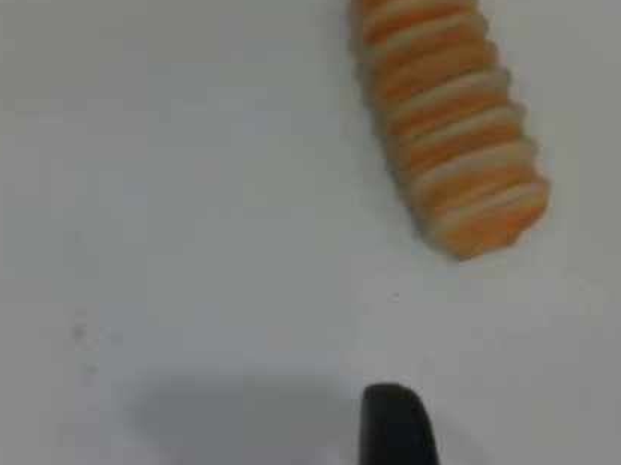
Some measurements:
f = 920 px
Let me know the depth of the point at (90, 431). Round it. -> Estimated at 17 in.
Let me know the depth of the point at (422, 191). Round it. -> Estimated at 17 in.
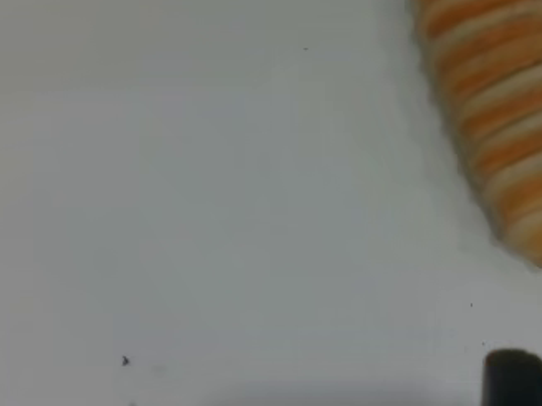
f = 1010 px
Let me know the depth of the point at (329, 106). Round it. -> Estimated at 19 in.
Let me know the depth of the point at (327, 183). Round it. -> Estimated at 18 in.
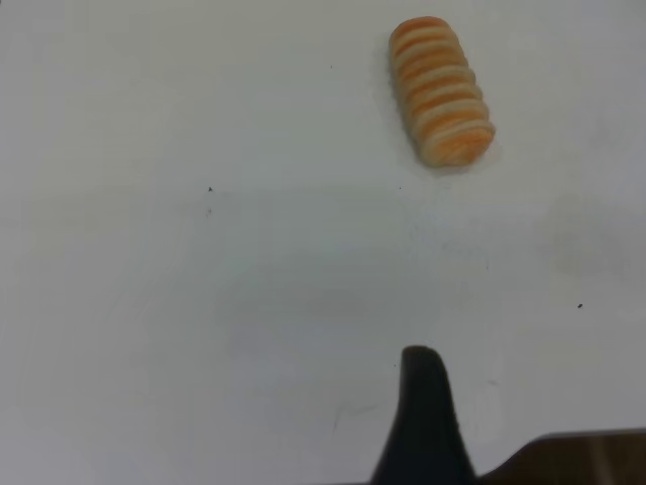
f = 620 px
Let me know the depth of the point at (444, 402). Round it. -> Estimated at 4 in.
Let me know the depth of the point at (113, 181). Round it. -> Estimated at 20 in.
